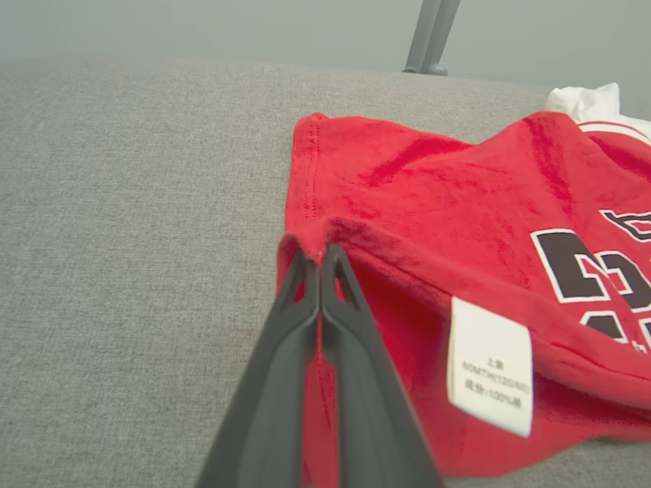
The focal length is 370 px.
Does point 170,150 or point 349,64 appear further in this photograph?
point 349,64

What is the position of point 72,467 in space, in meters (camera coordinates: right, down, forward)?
(-0.100, 0.089, 0.140)

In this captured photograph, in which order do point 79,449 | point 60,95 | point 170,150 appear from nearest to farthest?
point 79,449
point 170,150
point 60,95

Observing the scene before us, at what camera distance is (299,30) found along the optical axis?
24.40 inches

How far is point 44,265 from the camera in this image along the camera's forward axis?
188 millimetres

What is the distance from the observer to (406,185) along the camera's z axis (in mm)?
239

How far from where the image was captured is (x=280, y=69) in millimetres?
359

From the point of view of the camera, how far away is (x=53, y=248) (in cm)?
19.5

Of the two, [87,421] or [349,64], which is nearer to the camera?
[87,421]

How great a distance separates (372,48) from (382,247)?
0.650 m

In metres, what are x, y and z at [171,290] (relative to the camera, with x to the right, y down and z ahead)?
(-0.079, 0.024, 0.187)

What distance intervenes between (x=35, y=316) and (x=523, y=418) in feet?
0.678

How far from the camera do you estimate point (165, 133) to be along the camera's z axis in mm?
265

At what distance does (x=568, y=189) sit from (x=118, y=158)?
301 millimetres

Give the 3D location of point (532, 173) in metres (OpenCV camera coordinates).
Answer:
(0.135, -0.046, 0.244)

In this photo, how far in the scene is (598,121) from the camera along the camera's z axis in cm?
29.7

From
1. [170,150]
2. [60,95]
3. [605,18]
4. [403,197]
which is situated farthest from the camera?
[605,18]

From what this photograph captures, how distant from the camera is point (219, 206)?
0.224 metres

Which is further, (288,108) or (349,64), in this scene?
(349,64)

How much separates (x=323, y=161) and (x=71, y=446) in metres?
0.197

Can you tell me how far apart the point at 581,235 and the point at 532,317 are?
144mm

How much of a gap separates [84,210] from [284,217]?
0.121 meters

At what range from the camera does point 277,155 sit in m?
0.258
